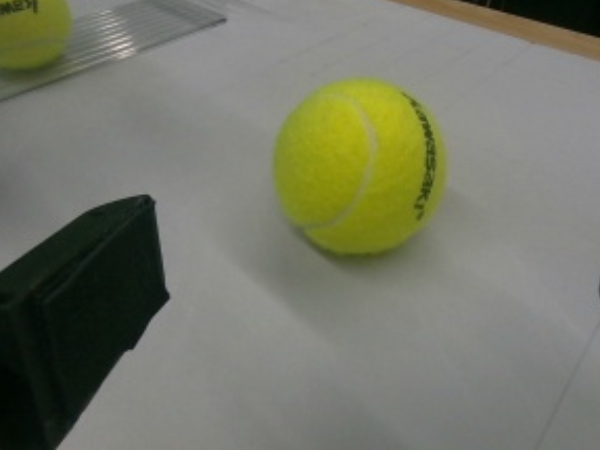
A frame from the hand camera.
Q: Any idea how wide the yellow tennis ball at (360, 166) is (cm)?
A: 6.2
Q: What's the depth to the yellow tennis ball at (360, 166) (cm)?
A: 14.5
